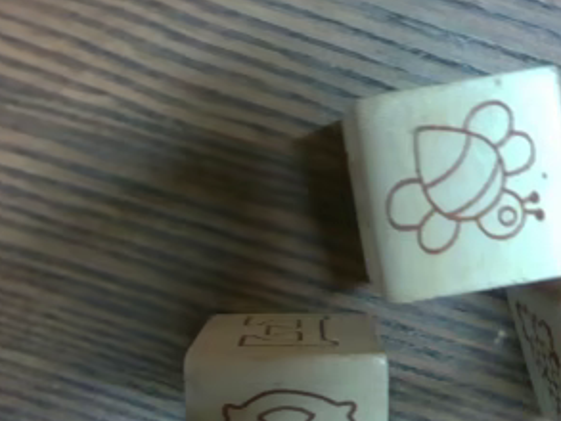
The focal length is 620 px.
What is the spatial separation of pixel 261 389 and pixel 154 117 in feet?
0.190

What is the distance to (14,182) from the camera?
0.395 feet

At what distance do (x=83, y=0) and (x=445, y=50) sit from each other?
6.8 cm

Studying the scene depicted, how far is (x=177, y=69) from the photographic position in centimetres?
11.8

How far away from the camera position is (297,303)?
11.9 cm

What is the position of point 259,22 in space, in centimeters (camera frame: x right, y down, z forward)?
(-0.4, -3.5, 11.7)

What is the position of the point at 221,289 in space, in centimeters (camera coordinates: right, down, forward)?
(-1.1, 1.5, 12.0)

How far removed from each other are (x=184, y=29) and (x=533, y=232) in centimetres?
7.2

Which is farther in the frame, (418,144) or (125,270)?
(125,270)

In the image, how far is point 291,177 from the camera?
118mm

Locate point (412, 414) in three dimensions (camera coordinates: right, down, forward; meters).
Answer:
(0.026, 0.040, 0.119)

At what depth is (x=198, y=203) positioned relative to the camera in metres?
0.119

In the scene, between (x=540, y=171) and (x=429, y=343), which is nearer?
(x=540, y=171)

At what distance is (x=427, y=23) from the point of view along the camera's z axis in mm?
116

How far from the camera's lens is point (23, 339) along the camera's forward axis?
0.122 metres

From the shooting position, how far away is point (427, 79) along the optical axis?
0.381 feet

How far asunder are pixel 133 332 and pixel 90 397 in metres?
0.016

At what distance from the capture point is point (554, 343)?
9.6cm

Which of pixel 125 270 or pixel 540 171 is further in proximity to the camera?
pixel 125 270

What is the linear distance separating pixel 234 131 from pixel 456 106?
0.151 feet

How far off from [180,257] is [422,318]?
4.8cm
